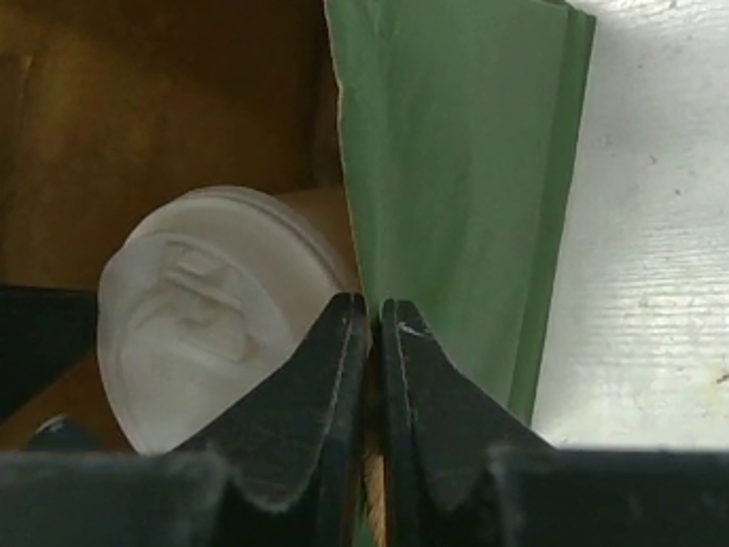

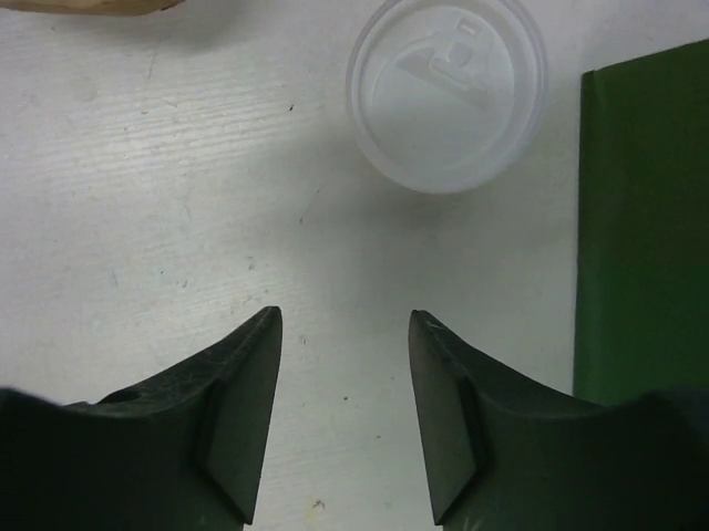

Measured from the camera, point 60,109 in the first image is 23.3 centimetres away.
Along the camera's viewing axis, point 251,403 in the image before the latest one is 9.5 centimetres out.
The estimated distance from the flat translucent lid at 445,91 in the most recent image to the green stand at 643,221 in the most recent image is 11.1 centimetres.
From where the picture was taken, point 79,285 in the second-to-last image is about 25.7 centimetres away.
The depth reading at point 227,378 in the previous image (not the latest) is 21.0 centimetres.
